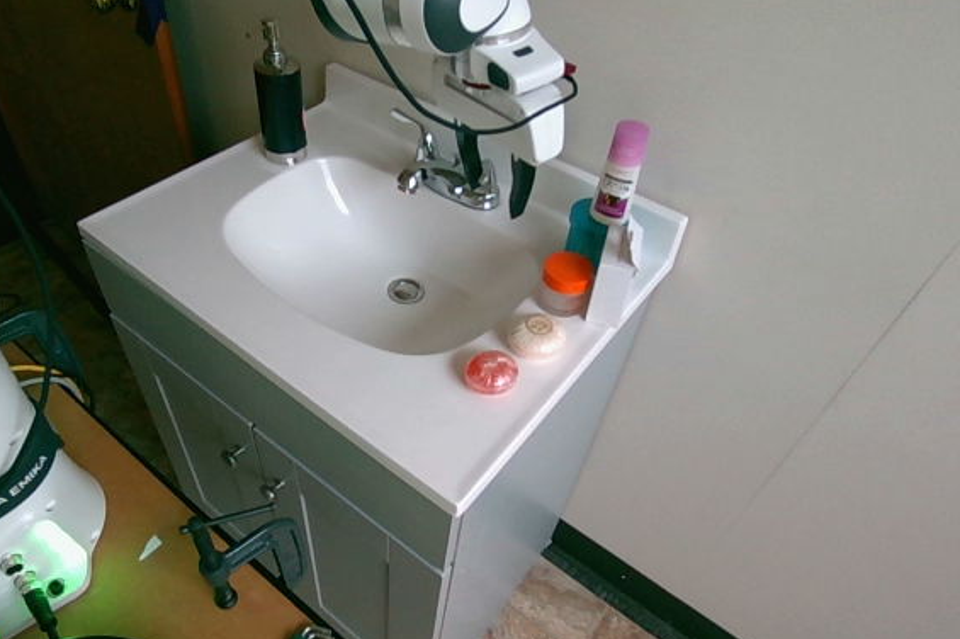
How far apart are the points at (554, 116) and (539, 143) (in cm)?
3.0
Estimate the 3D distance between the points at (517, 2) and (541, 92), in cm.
8.6
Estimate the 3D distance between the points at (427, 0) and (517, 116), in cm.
17.5
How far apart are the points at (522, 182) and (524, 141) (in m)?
0.068
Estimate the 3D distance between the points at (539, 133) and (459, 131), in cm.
16.2
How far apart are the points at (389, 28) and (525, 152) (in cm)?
19.3
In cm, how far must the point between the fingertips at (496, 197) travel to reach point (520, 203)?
5.4
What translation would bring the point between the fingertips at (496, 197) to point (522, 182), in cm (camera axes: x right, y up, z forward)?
2.0, 0.4, -7.2
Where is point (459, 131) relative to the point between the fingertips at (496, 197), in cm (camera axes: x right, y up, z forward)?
-4.7, 7.6, -1.9
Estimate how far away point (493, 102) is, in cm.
70.9
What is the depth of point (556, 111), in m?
0.663
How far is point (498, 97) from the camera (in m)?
0.697
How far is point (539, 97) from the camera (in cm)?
65.1
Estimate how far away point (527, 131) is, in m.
0.677
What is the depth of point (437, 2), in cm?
54.5
